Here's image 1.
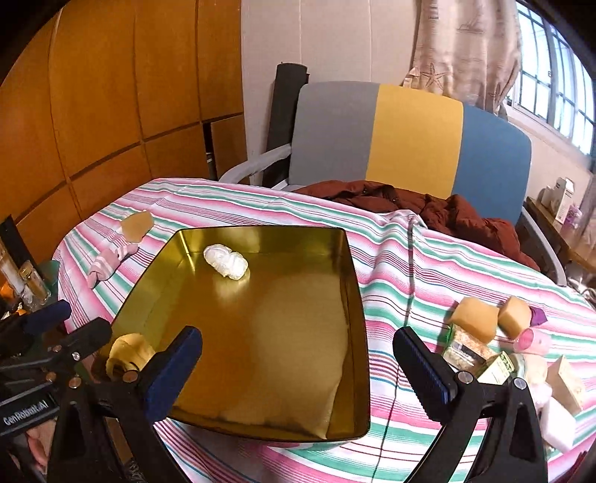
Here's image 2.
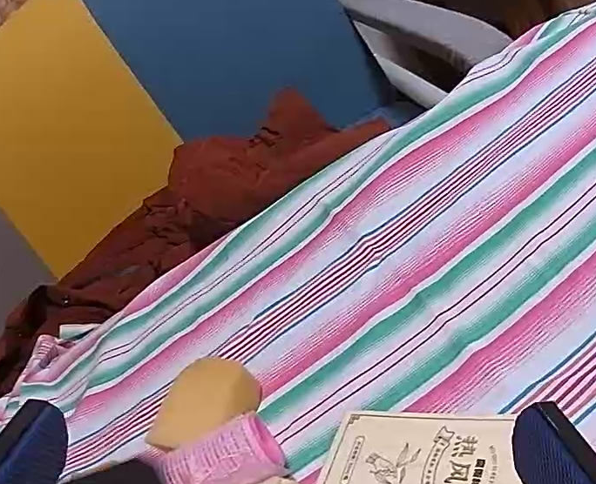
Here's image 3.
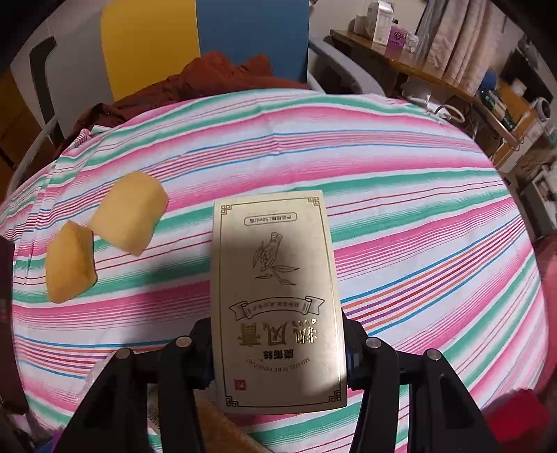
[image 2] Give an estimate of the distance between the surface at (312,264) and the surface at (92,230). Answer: About 26.8 inches apart.
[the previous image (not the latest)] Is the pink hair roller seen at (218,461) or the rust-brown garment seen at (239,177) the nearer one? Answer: Going with the pink hair roller.
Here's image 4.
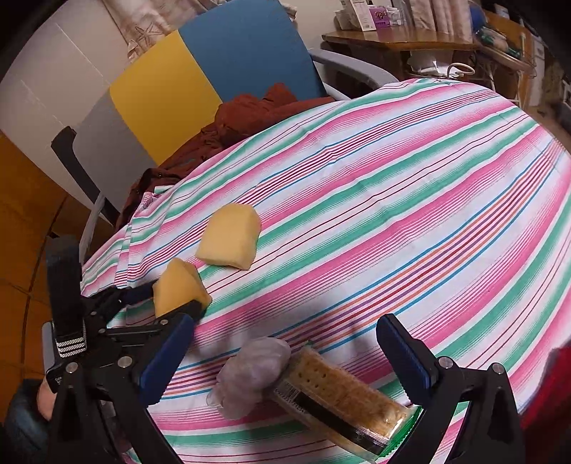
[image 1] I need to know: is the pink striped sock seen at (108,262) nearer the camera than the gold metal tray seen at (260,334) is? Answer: No.
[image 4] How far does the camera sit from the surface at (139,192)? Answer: Roughly 22.2 inches.
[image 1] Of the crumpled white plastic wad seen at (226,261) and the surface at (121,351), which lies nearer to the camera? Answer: The surface at (121,351) is the nearer one.
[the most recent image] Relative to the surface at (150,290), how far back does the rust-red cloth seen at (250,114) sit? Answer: The rust-red cloth seen at (250,114) sits 4.7 inches further back.
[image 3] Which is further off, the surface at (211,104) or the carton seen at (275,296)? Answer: My answer is the surface at (211,104).
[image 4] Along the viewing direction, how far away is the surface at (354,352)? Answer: Looks like 6.3 inches.
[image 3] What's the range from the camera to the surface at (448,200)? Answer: It's roughly 8.6 inches from the lens.
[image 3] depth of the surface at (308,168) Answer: I'd say 8.7 inches.
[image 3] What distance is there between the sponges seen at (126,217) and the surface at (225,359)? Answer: Looks like 6.1 inches.
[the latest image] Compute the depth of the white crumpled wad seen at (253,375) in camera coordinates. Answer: Close to 5.7 inches.
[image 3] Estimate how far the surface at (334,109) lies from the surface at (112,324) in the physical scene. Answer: Around 14.7 inches.
